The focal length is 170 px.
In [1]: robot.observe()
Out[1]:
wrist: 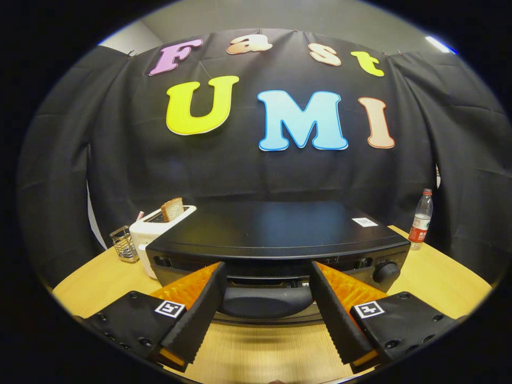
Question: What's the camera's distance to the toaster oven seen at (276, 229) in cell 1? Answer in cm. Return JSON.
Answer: {"result_cm": 21.5}

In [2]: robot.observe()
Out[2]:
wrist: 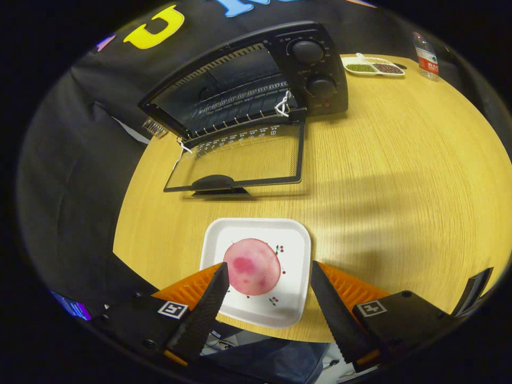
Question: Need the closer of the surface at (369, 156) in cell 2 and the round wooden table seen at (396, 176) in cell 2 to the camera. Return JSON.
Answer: {"result": "round wooden table seen at (396, 176) in cell 2"}

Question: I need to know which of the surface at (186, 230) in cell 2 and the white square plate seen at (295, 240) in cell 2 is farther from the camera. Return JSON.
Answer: {"result": "surface at (186, 230) in cell 2"}

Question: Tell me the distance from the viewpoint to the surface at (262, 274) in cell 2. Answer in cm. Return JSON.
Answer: {"result_cm": 18.4}

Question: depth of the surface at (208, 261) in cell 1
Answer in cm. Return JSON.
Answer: {"result_cm": 15.3}

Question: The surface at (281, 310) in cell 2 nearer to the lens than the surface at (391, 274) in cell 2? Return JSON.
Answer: {"result": false}

